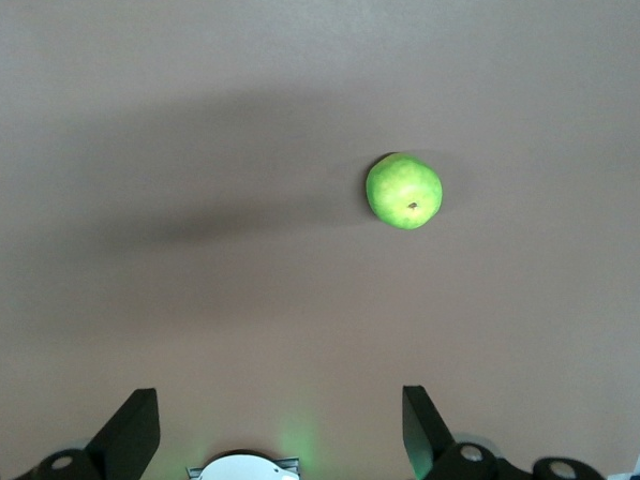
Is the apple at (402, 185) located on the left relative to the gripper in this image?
no
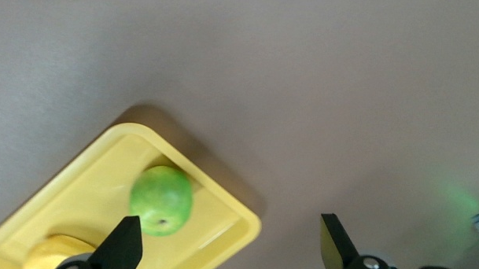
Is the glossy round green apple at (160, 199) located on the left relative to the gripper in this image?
yes
